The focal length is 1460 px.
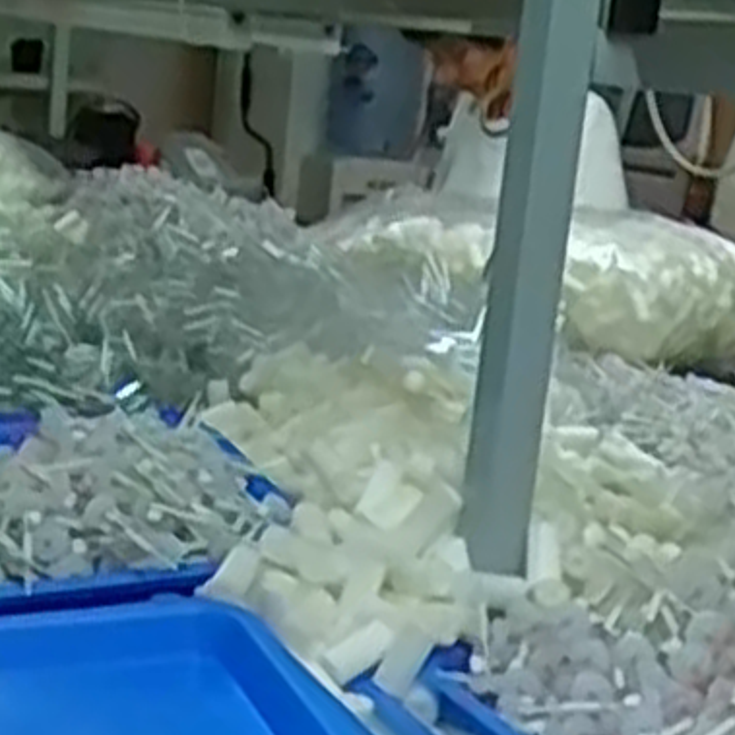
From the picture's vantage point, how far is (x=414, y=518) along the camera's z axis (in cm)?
89.6

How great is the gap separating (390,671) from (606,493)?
440 millimetres

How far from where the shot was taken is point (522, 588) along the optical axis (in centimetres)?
85.4

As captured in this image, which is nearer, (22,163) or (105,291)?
(105,291)

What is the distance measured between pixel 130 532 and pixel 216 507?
0.243 feet

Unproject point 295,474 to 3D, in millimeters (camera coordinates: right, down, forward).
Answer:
(-50, 74, 1009)

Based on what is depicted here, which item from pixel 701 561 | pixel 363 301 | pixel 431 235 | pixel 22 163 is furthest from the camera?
pixel 22 163

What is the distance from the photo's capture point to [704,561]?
0.820 metres

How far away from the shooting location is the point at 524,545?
0.876 meters

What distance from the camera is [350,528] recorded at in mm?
907

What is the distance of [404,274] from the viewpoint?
5.147ft

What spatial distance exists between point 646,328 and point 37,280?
730 mm

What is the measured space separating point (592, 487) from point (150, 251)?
904 millimetres

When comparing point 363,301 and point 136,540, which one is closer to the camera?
point 136,540

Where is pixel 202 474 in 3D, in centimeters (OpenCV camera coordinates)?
(-10.8, 7.0, 94.9)

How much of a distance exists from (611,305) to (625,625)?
0.915 metres

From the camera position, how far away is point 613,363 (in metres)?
1.602

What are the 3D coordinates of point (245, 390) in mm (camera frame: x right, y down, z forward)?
(-111, 21, 1320)

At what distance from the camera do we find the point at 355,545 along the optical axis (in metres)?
0.889

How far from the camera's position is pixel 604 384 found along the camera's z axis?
1.522m

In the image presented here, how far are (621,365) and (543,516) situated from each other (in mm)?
720

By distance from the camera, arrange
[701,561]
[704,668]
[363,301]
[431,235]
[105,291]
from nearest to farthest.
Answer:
1. [704,668]
2. [701,561]
3. [363,301]
4. [105,291]
5. [431,235]

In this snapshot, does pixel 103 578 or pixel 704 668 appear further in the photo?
pixel 103 578
